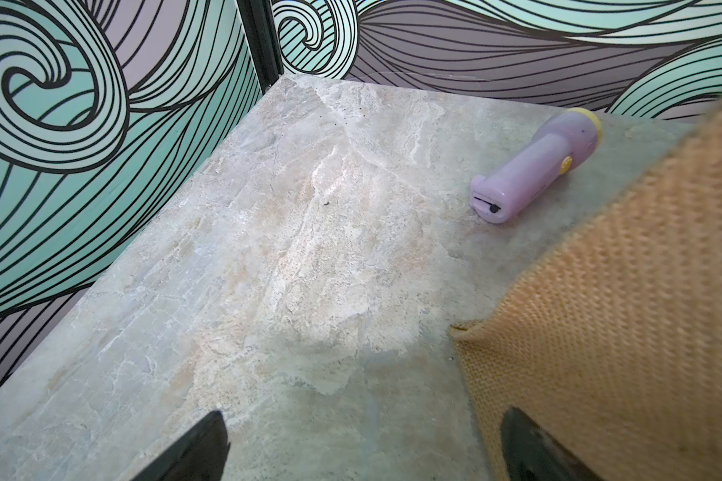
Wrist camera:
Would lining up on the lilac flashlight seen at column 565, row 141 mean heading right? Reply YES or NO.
YES
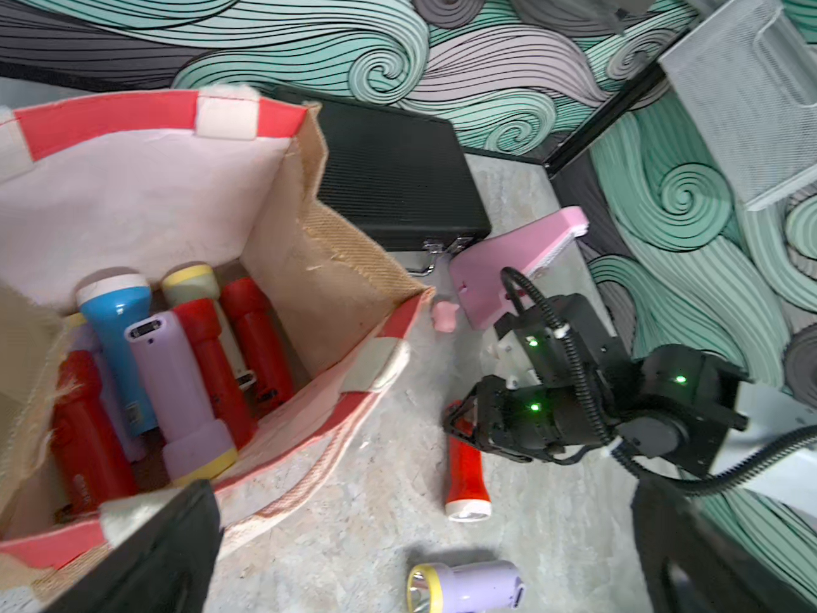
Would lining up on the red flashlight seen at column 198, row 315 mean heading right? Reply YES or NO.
NO
